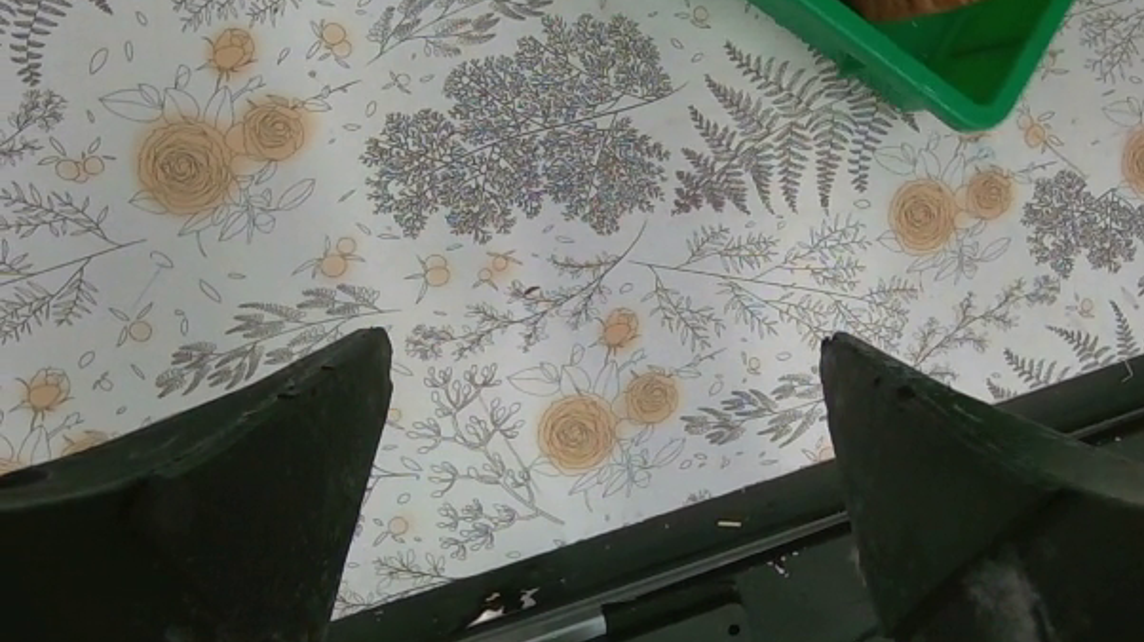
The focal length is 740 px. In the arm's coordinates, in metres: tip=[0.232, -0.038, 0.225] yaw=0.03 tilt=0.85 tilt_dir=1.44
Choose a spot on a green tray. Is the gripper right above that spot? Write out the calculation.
Green tray: pixel (960, 65)
Where the gripper would land: (529, 272)
Offset right in the picture ≈ 0.209 m
Offset up in the picture ≈ 0.104 m
Picture right, in the arm's axes = (cos(yaw), sin(yaw)) = (cos(0.03), sin(0.03)) = (1.000, 0.030)
Picture up, in the arm's axes = (-sin(yaw), cos(yaw)) = (-0.030, 1.000)
Move = offset right × picture right + offset up × picture up = 0.209 × (1.000, 0.030) + 0.104 × (-0.030, 1.000) = (0.206, 0.110) m
New position = tip + move = (0.232, -0.038) + (0.206, 0.110) = (0.438, 0.072) m
Length of the move = √(0.206² + 0.110²) = 0.234 m
Lined up (within 0.02 m)? 0.234 ≥ 0.02, so no
